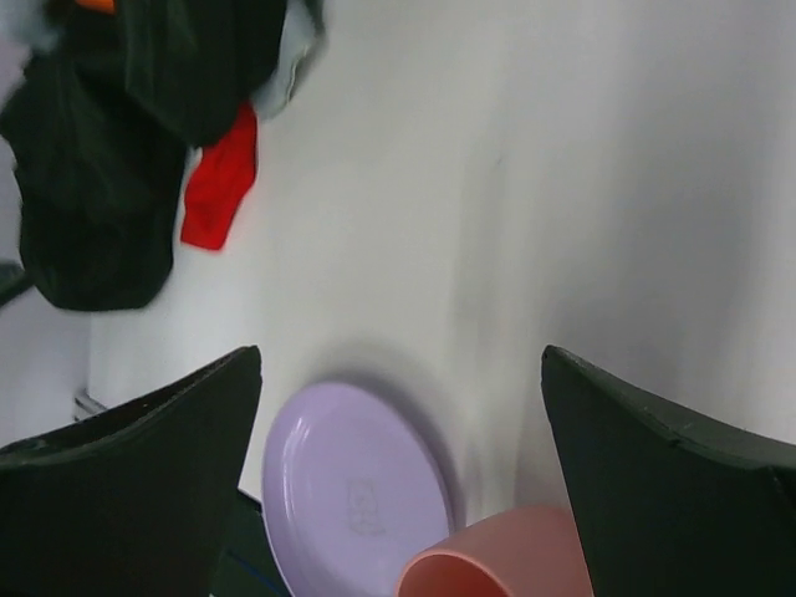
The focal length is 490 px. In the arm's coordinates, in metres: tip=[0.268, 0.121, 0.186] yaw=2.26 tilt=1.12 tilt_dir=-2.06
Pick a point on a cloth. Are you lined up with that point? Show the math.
Cloth: pixel (225, 174)
Where the gripper would land if it went straight down: (588, 340)
Gap right in the picture ≈ -0.344 m
Gap up in the picture ≈ 0.166 m
Picture right, in the arm's axes = (cos(yaw), sin(yaw)) = (cos(2.26), sin(2.26)) = (-0.636, 0.772)
Picture up, in the arm's axes = (-sin(yaw), cos(yaw)) = (-0.772, -0.636)
Move = gap right × picture right + gap up × picture up = -0.344 × (-0.636, 0.772) + 0.166 × (-0.772, -0.636) = (0.091, -0.371) m
Goal = tip + move = (0.268, 0.121) + (0.091, -0.371) = (0.359, -0.250) m
Distance to move = √(0.091² + (-0.371)²) = 0.382 m
Lined up (within 0.02 m)? 0.382 ≥ 0.02, so no
